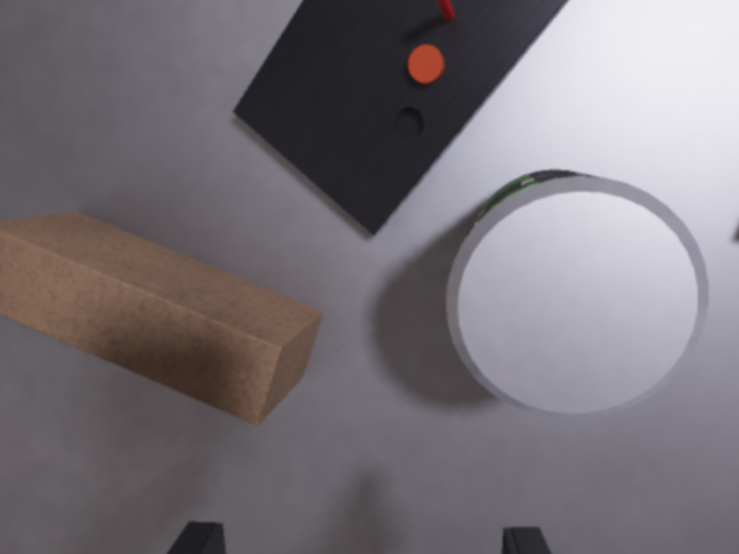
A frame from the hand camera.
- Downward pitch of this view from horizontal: 72°
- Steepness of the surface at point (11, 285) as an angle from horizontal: 0°
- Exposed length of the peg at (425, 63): 0.3 inches
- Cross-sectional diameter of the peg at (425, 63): 0.6 inches
